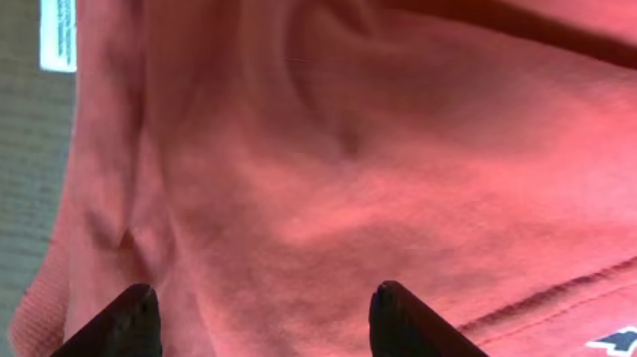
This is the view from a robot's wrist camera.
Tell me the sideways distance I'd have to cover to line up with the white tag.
Left by 53 mm.
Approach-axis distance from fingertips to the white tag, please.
57 mm.
